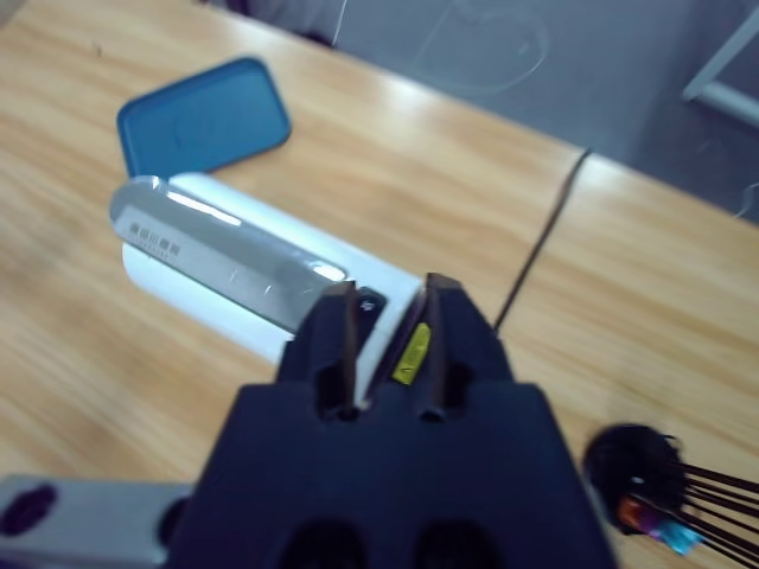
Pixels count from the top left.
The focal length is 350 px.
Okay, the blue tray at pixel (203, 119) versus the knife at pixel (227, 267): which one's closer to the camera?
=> Looks like the knife.
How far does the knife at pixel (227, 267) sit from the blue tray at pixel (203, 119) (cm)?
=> They're about 42cm apart.
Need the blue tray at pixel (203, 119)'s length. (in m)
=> My estimate is 0.24m.
